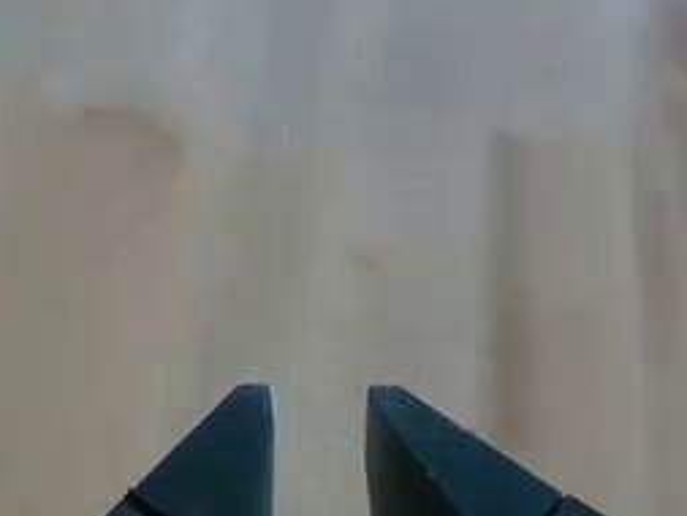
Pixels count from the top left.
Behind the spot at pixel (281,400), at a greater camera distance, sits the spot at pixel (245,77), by 42 mm.
